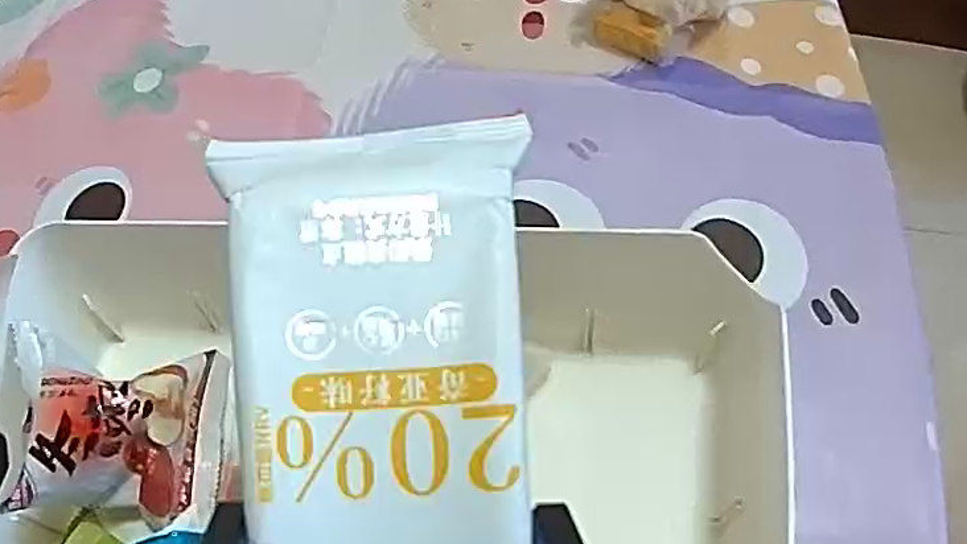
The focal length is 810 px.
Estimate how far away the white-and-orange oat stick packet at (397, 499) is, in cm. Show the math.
Physical span ≈ 3.9 cm
Endpoints: (246, 509), (528, 492)
Span in the image = sqrt((528 - 246)^2 + (509 - 492)^2) = 283 px
Depth = focal length * physical span / span in the image = 810 * 3.9 / 283 = 11.2 cm
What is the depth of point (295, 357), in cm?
11.2
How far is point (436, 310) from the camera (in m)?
0.113
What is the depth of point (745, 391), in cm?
28.2
